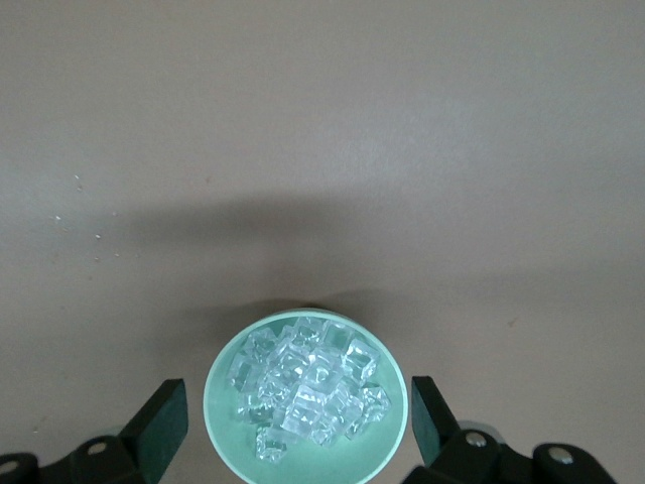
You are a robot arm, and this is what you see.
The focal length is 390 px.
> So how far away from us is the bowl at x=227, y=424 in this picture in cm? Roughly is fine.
27 cm
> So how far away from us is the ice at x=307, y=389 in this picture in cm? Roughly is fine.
28 cm
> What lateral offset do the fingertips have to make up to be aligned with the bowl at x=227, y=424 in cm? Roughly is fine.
Left by 6 cm
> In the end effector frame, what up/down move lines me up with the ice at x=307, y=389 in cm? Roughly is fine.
Down by 6 cm
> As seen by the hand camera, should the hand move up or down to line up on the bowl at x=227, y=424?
Down
